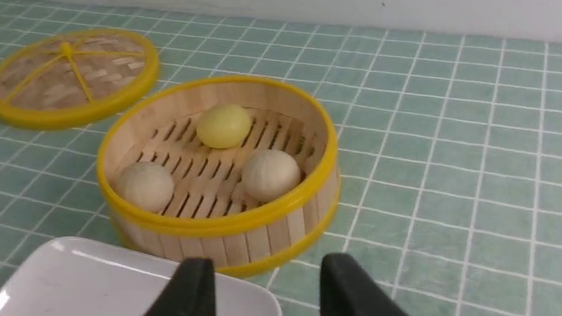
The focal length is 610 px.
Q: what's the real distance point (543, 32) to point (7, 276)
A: ~67.4 centimetres
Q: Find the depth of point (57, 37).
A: ~86.8 centimetres
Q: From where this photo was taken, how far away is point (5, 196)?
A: ~64.2 centimetres
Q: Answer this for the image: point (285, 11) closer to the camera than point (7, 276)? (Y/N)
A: N
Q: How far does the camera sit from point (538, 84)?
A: ~72.0 centimetres
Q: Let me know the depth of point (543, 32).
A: ~78.7 centimetres
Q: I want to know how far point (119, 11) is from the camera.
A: ~99.3 centimetres
